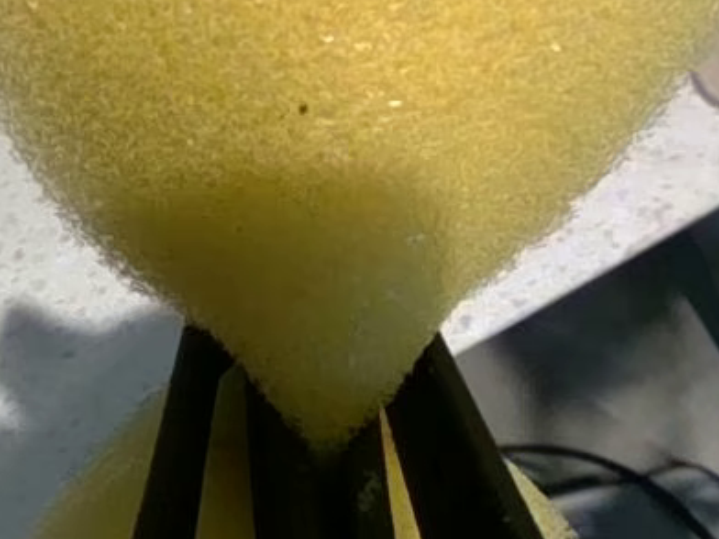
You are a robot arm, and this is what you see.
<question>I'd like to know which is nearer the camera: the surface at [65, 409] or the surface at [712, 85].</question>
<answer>surface at [65, 409]</answer>
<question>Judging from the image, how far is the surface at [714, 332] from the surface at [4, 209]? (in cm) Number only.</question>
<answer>102</answer>
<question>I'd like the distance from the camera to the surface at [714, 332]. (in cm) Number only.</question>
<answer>126</answer>
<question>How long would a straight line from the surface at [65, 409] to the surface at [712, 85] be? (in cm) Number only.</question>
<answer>23</answer>
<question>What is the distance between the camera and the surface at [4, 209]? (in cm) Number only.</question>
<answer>35</answer>
